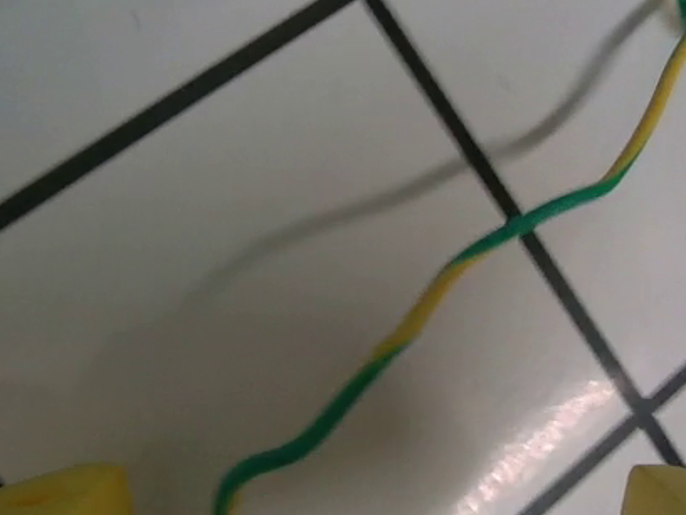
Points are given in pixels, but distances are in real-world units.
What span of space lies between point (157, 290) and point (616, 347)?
0.089 meters

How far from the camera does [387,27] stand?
0.120m

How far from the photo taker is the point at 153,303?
0.368ft

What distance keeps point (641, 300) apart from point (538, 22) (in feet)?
0.193

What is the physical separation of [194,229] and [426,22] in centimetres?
5.7

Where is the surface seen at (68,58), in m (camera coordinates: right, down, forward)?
(-0.045, -0.032, 0.109)

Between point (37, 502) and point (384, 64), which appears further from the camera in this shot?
point (384, 64)

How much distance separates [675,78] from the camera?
134 millimetres

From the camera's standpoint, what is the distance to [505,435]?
0.126 meters

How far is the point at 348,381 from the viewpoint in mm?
119

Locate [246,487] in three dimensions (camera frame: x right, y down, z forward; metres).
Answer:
(-0.017, 0.040, 0.116)

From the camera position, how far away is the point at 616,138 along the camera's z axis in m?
0.131

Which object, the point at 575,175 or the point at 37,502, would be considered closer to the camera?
the point at 37,502

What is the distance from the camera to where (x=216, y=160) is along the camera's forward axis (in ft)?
0.374

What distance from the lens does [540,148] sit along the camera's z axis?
0.417 ft

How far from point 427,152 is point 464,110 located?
0.43 inches

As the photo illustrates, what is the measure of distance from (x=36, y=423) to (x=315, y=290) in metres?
0.050

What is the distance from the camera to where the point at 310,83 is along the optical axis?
0.385ft

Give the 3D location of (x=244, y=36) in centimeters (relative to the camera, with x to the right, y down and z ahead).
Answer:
(-1.7, -3.8, 11.5)
